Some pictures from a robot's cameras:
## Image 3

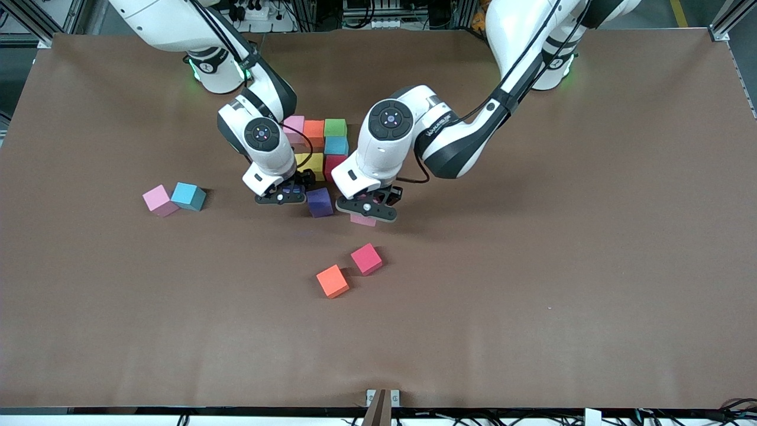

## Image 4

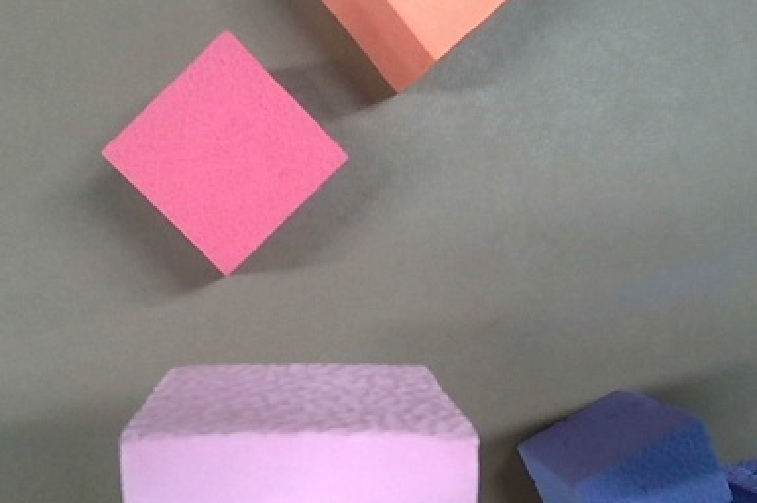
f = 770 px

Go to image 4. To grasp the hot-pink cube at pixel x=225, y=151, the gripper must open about 0.059 m.
